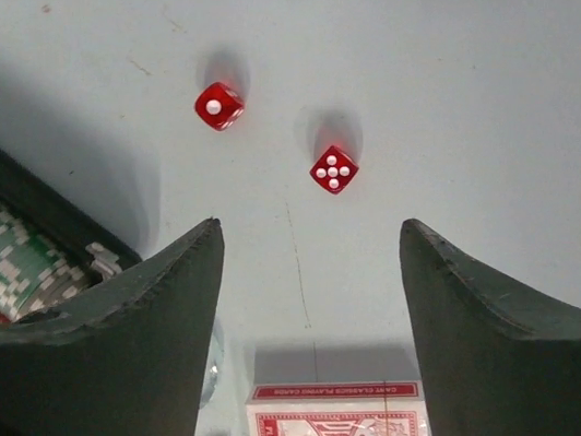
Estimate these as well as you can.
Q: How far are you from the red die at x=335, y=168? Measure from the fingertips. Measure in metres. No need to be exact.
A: 0.07
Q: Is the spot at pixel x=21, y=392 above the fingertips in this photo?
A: no
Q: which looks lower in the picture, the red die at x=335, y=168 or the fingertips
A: the fingertips
